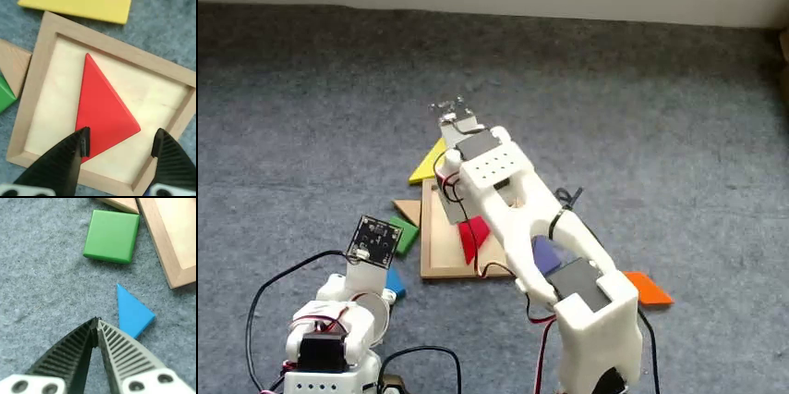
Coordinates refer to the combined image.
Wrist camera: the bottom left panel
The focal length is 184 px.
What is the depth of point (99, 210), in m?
0.136
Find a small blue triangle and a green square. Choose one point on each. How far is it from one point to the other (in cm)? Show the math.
Small blue triangle: at (133, 313), depth ~ 12.6 cm
Green square: at (112, 235), depth ~ 13.2 cm
Difference across the image ~ 5.6 cm
Depth difference = 13.2 - 12.6 = 0.6 cm
Distance = sqrt(difference across the image**2 + depth difference**2) = sqrt(5.6**2 + 0.6**2) = 5.6 cm
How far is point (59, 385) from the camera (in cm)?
7.0
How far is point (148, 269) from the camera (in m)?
0.136
